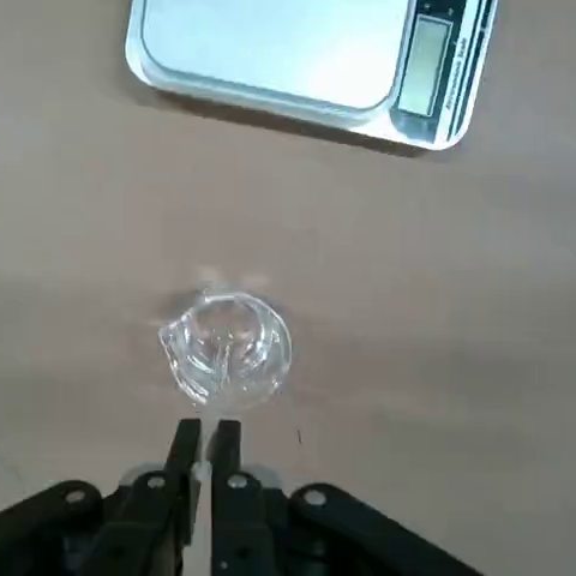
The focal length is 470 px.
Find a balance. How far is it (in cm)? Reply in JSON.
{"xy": [282, 47], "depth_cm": 24.8}
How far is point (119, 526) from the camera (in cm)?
8.6
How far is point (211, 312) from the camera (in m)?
0.294
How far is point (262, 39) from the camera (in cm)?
24.7
